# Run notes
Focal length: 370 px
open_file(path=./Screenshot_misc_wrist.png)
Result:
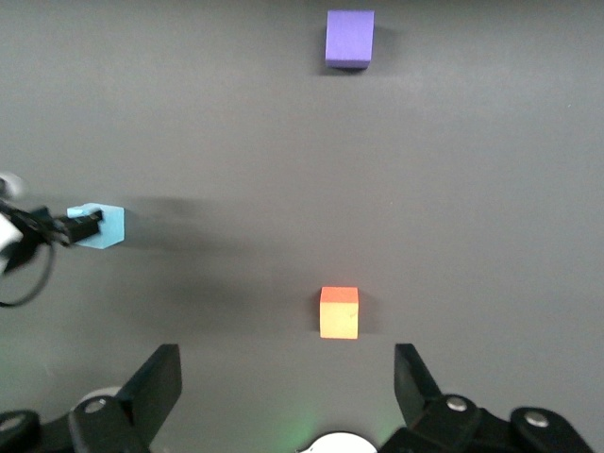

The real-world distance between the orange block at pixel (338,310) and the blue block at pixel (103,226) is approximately forty centimetres.
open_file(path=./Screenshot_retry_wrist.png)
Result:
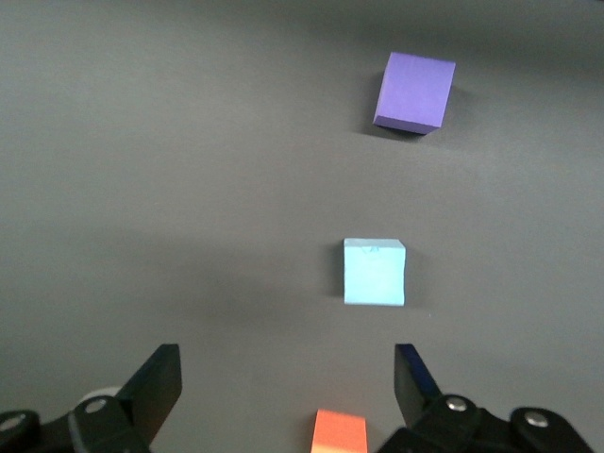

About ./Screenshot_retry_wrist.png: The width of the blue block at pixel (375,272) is six centimetres.
